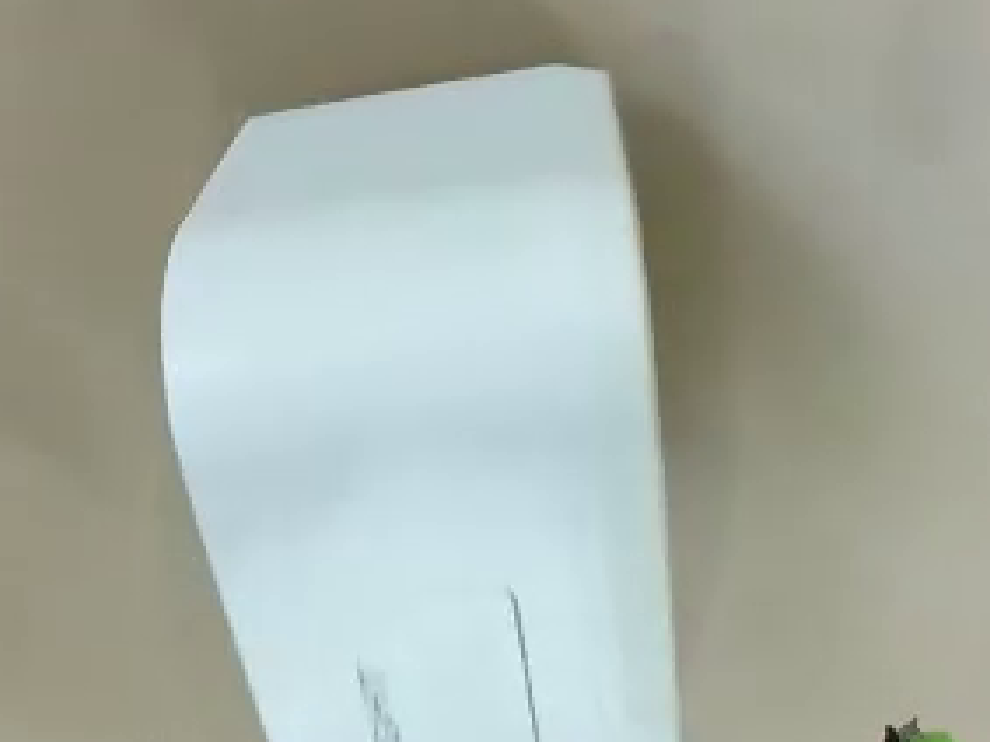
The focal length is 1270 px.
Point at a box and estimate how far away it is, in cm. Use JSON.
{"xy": [442, 568], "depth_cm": 13.0}
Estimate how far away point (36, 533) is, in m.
0.220
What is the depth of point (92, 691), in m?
0.239
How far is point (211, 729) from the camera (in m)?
0.243
